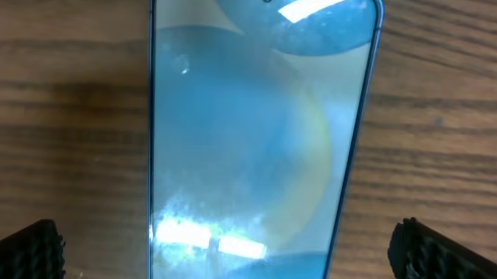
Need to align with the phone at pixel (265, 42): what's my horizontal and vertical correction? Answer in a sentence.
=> Slide 16 millimetres to the right and 48 millimetres up.
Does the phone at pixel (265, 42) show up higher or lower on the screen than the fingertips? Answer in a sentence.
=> In the camera image, the phone at pixel (265, 42) appears higher than the fingertips.
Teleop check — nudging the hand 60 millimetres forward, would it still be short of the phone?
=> No
